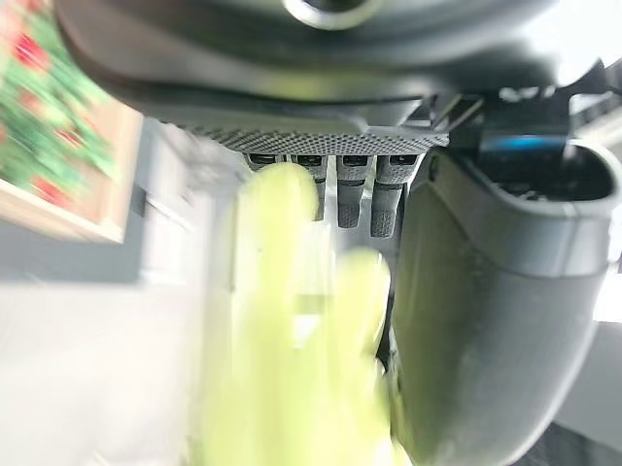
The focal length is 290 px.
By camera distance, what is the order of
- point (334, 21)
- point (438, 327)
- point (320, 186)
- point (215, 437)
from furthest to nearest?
point (320, 186), point (215, 437), point (438, 327), point (334, 21)

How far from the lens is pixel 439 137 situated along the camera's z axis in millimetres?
69

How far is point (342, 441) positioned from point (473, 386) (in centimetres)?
4.5

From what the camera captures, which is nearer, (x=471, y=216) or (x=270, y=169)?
(x=471, y=216)

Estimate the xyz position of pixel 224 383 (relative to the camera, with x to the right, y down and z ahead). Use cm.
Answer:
(-2.8, 3.9, 8.0)

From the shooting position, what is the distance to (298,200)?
0.11 meters

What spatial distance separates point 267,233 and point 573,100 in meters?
0.08

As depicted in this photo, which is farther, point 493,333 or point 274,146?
point 274,146

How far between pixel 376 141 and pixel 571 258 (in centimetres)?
5.4

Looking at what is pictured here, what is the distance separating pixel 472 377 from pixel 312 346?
0.146 feet

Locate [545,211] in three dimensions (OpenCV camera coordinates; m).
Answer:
(0.033, -0.005, 0.045)

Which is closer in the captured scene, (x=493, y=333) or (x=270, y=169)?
(x=493, y=333)

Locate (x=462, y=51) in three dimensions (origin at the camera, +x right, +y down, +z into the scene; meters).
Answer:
(0.020, -0.028, 0.043)

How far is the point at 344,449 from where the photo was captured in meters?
0.08

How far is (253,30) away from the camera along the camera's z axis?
4.1 centimetres

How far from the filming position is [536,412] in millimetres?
61

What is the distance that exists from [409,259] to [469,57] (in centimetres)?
4.0

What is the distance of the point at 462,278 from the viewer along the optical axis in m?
0.05

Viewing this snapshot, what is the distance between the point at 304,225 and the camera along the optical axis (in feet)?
0.35

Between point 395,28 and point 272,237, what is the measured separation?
0.07m

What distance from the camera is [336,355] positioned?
8.9cm

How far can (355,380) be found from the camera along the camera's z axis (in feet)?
0.29

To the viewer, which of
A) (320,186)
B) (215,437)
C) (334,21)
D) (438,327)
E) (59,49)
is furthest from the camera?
(59,49)
